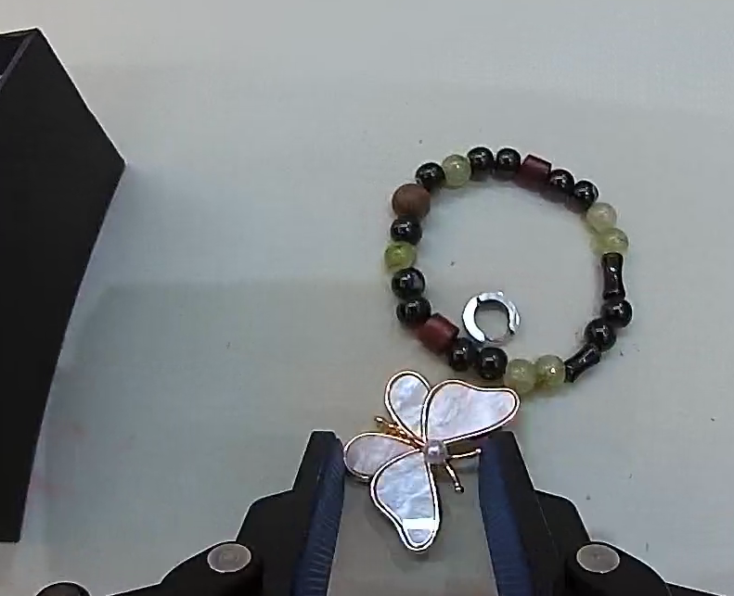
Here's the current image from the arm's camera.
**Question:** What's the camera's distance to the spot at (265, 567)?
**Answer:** ~7.9 cm

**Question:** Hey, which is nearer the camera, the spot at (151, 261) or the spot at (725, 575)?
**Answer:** the spot at (725, 575)

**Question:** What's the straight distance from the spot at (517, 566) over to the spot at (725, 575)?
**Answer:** ~7.2 cm

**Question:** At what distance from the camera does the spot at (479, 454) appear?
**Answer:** ~12.0 cm

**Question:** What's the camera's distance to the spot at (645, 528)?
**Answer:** ~11.4 cm

